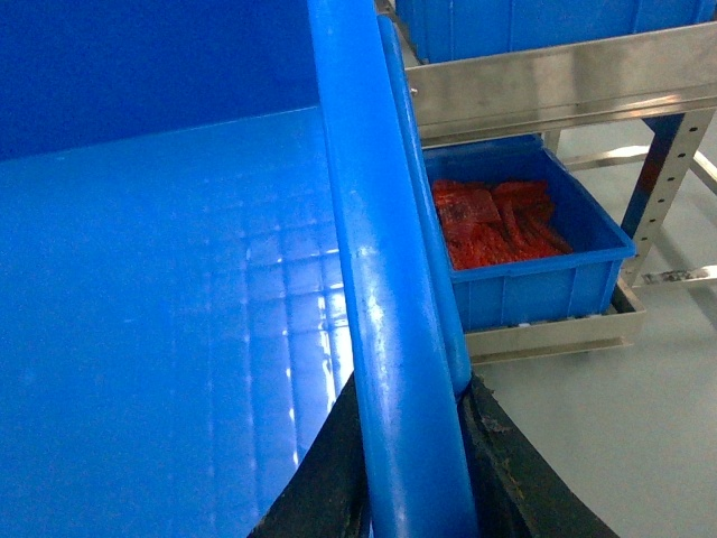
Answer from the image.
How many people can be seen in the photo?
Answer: None
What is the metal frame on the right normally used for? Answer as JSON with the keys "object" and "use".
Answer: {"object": "metal frame", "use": "holding up bins or other goods for storage"}
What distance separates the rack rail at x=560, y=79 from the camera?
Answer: About 53.5 cm
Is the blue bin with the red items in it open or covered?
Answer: It is open at the top.
